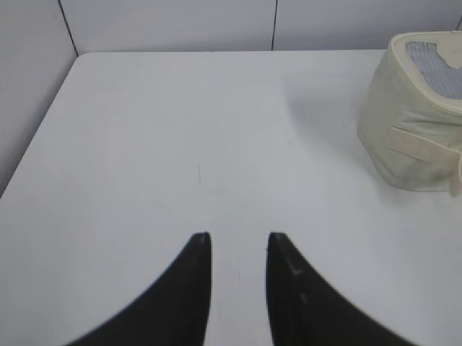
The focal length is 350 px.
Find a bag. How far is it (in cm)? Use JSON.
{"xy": [404, 126], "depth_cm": 42.6}
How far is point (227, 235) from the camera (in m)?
0.435
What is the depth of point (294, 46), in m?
0.828
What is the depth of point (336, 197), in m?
0.475
